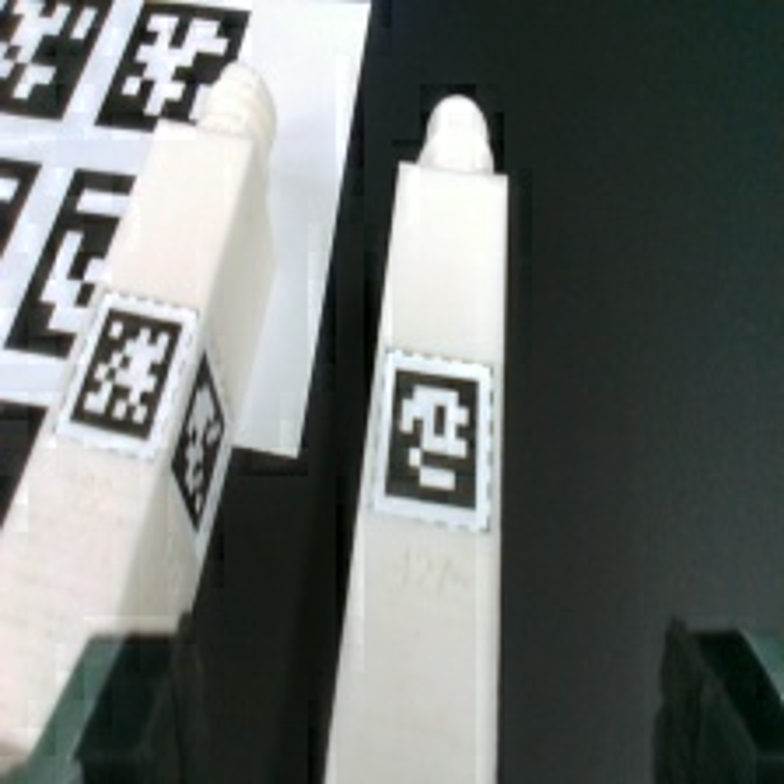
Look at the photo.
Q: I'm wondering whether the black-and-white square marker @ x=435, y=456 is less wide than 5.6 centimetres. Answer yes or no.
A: yes
